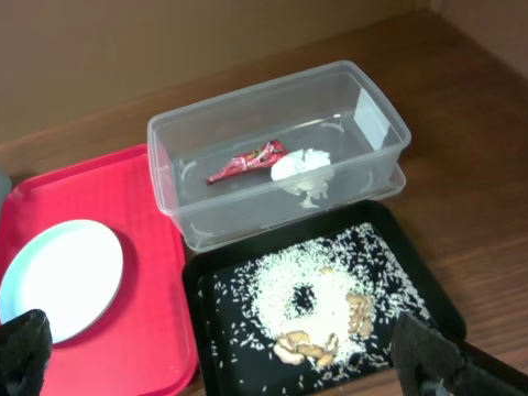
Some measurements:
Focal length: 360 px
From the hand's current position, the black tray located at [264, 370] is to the right.
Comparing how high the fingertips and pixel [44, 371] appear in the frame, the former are higher.
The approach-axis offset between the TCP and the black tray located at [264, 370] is 21 cm.
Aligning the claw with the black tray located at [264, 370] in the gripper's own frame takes 5 cm right and 27 cm down.
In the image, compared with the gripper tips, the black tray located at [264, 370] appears lower.
